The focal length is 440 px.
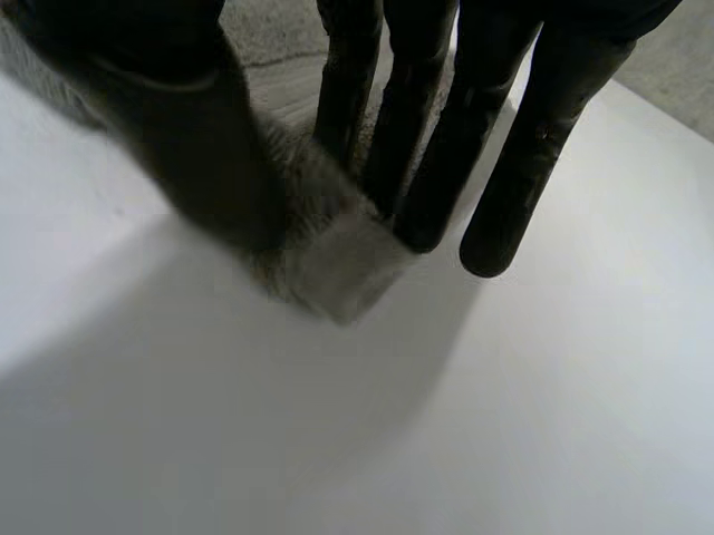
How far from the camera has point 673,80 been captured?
0.518 metres

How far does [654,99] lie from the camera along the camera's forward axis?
0.536 m

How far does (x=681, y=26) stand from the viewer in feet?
1.610

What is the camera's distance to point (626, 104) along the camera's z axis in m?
0.479
